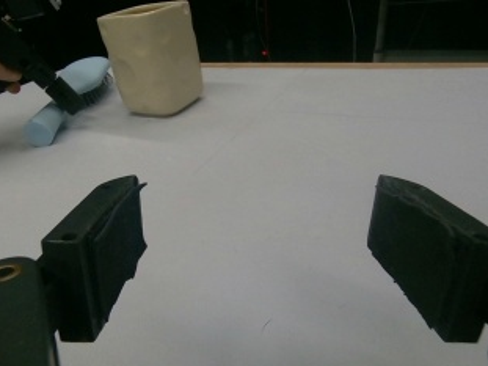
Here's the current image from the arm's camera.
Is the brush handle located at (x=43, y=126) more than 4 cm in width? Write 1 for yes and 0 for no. 0
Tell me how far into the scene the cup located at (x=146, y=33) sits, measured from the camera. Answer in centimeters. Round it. 33 cm
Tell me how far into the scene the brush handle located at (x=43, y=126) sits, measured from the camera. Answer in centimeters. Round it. 36 cm
